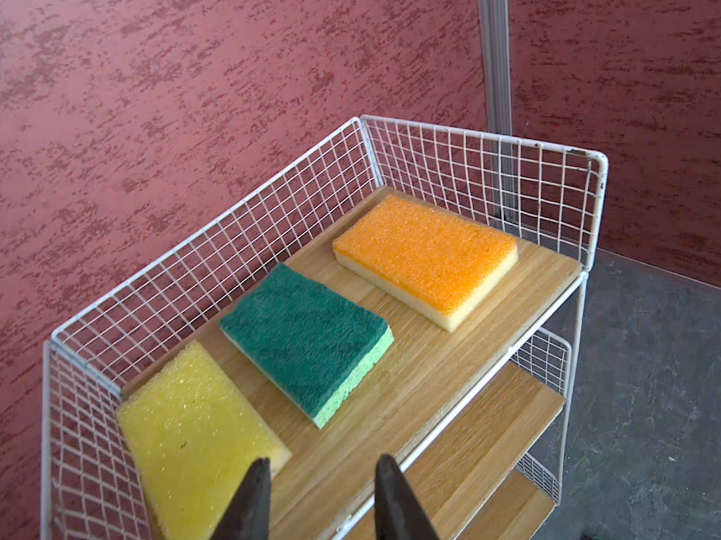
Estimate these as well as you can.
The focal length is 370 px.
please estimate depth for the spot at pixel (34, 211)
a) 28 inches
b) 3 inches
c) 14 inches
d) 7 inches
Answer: c
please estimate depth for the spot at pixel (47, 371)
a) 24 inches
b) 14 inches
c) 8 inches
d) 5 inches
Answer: c
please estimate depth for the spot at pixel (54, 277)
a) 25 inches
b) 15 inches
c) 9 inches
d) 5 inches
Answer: b
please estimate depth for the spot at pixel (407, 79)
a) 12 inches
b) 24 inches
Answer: b
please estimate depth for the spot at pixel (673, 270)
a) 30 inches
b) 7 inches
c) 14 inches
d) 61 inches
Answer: a
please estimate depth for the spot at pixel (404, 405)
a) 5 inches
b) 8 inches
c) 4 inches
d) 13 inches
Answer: b
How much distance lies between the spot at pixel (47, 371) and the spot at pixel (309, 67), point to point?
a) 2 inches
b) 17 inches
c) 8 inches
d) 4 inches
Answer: b
